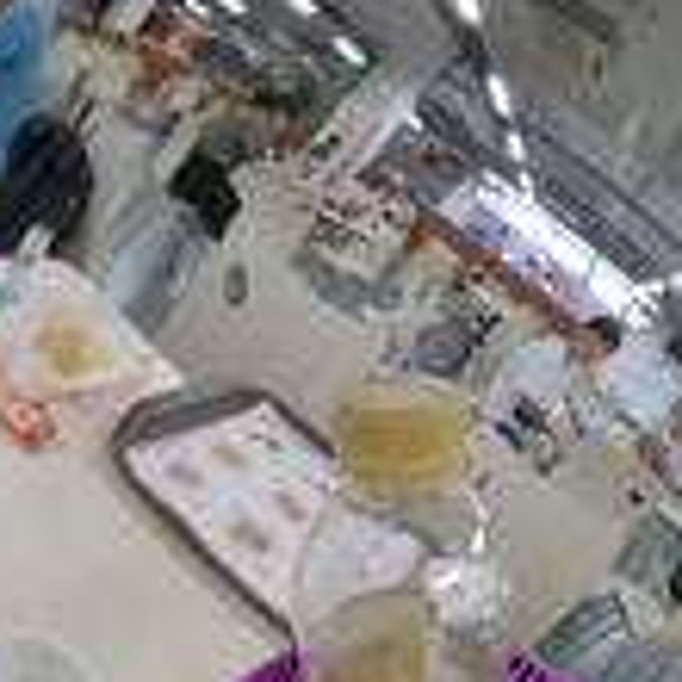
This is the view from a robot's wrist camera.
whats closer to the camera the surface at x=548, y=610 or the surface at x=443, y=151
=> surface at x=548, y=610
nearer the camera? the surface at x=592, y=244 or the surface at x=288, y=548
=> surface at x=288, y=548
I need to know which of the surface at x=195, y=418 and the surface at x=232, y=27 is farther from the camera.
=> surface at x=232, y=27
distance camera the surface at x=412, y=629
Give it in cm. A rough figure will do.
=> 9
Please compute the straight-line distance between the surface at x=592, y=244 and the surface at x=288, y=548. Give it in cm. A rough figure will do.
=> 759
